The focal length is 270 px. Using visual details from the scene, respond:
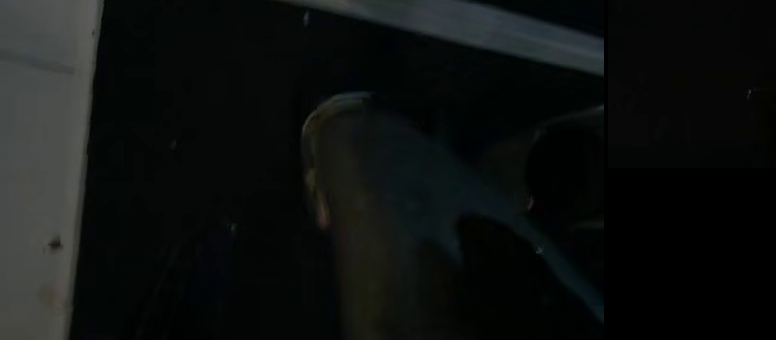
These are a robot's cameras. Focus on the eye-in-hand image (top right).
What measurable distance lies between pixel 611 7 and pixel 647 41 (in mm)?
95

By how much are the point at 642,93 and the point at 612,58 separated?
0.09 meters

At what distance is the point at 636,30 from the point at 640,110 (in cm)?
15.9

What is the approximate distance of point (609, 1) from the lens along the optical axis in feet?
1.58

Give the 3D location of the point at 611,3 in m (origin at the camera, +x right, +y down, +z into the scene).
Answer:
(-0.153, -0.154, 0.483)

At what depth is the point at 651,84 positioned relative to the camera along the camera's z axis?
1.747ft

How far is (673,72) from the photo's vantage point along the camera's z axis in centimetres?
53.6

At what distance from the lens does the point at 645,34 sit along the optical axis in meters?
0.51

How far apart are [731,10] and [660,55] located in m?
0.17

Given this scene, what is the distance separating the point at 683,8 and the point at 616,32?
0.14m

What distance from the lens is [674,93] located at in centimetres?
54.5

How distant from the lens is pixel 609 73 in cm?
50.8

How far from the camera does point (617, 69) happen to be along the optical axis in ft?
1.68

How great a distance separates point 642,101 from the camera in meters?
0.54

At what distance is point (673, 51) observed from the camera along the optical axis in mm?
527

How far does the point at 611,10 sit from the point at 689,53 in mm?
172

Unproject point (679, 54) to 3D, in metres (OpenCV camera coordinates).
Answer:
(-0.026, -0.060, 0.530)

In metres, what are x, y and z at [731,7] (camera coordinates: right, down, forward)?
(0.076, -0.151, 0.531)
